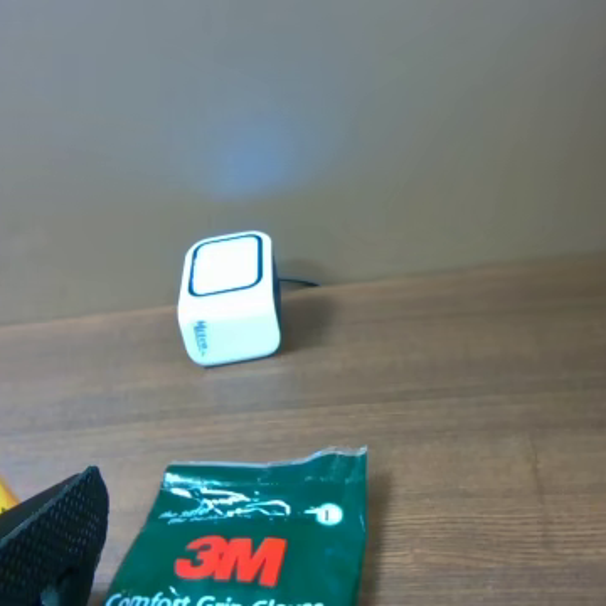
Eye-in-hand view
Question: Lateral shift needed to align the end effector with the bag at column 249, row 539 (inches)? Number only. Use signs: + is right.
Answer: -2.7

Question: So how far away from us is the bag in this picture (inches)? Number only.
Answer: 12.0

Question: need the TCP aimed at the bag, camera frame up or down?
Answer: down

